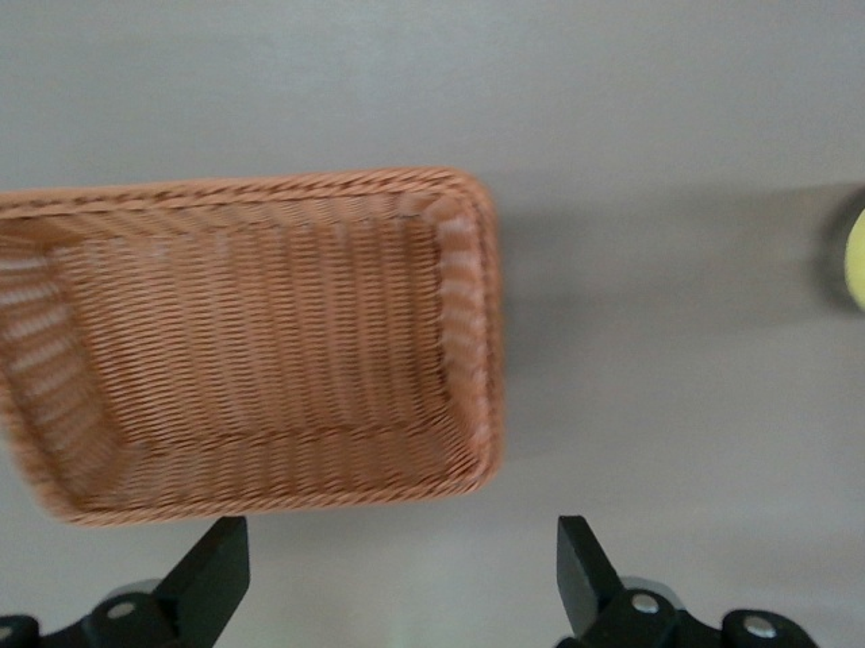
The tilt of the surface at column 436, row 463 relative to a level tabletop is 66°.
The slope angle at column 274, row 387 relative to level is 1°.
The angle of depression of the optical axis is 70°.
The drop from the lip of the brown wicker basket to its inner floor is 6 centimeters.
